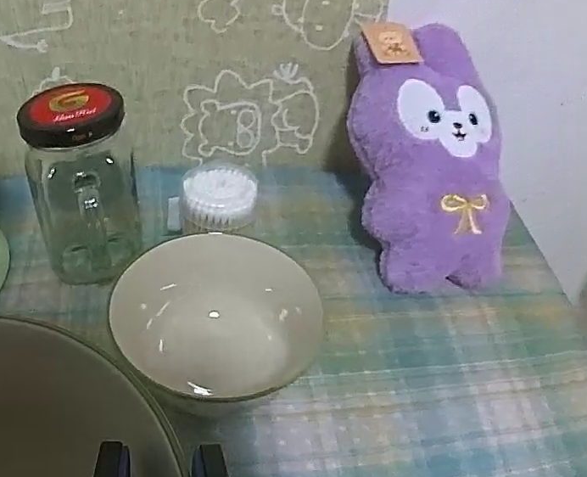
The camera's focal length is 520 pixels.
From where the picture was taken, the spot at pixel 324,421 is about 32.3 cm away.
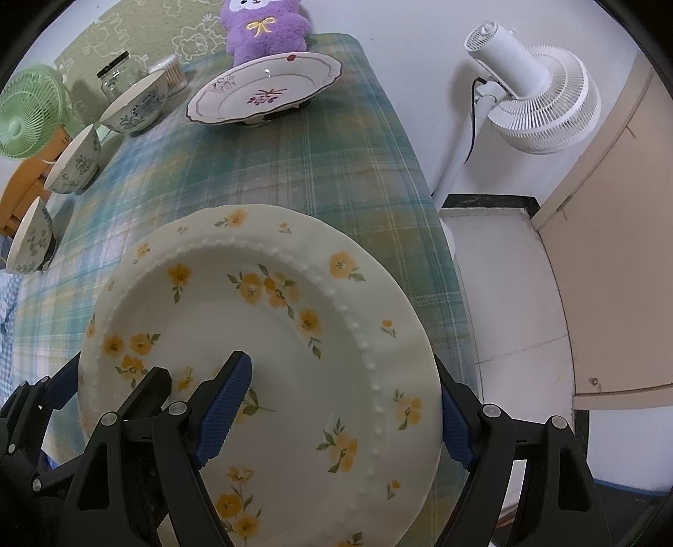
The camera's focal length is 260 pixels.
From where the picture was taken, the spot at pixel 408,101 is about 50.7 cm away.
